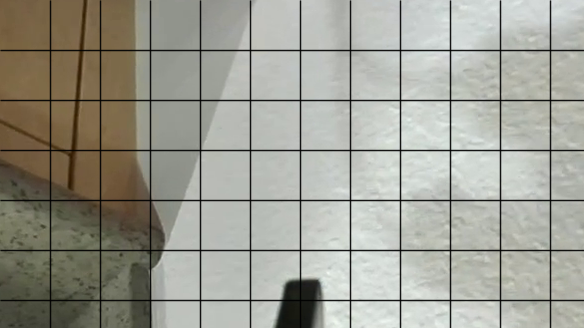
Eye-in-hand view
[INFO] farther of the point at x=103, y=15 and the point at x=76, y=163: the point at x=103, y=15
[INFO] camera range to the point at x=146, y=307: 0.549 meters
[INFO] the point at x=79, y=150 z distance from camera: 0.662 meters
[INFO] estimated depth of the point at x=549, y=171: 0.304 meters
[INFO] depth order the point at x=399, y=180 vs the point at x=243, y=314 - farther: the point at x=243, y=314
